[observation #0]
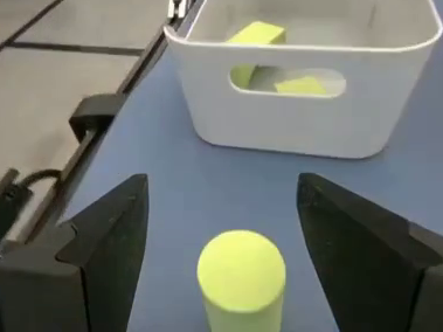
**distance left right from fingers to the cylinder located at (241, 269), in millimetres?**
right by 8mm

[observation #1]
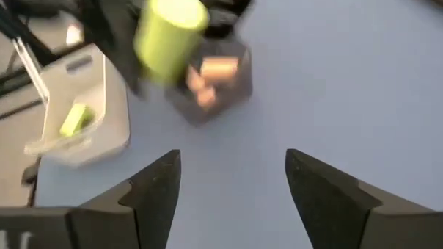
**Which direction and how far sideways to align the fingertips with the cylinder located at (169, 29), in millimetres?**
left by 32mm

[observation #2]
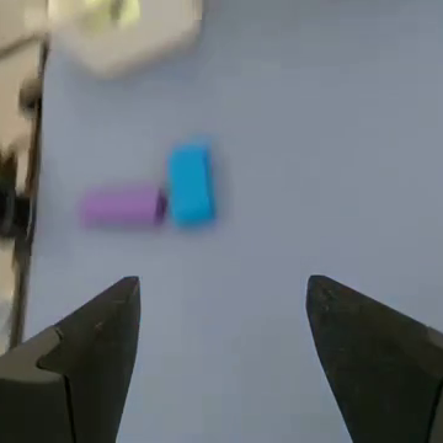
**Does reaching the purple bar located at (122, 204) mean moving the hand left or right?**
left

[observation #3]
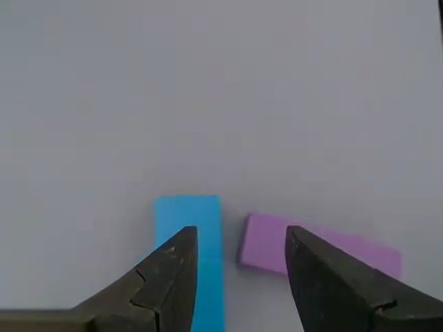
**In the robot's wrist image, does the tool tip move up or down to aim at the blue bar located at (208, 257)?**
down

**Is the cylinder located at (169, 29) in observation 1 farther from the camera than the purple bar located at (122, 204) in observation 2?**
no

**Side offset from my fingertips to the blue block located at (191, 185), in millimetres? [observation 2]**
left by 6mm

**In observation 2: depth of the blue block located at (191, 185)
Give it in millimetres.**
289mm

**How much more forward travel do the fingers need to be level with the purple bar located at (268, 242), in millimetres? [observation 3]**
30mm

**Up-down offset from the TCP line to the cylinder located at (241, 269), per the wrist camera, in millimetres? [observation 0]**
down by 35mm

